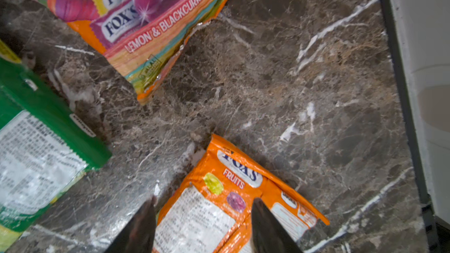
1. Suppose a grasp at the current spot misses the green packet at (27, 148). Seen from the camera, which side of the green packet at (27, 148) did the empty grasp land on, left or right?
Right
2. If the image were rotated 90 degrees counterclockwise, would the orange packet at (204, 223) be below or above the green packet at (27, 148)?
Above
